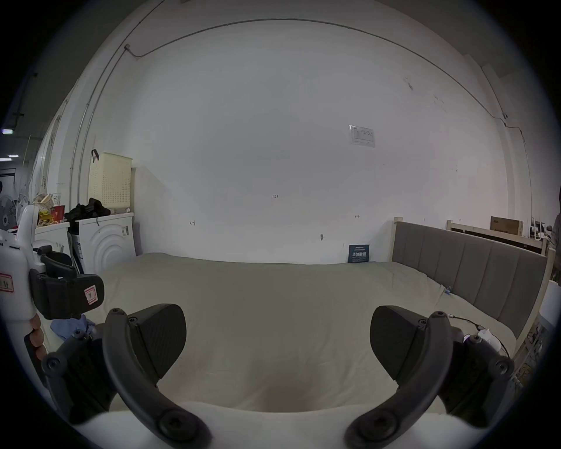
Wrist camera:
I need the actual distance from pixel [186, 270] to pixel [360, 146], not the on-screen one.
148.7 cm
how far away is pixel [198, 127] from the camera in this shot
108.2 cm
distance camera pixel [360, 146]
108.1 cm
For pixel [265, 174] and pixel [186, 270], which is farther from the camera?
pixel [265, 174]
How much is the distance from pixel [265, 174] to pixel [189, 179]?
59.7 cm
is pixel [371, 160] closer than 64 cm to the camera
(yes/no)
no
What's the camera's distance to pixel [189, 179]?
113.2 cm
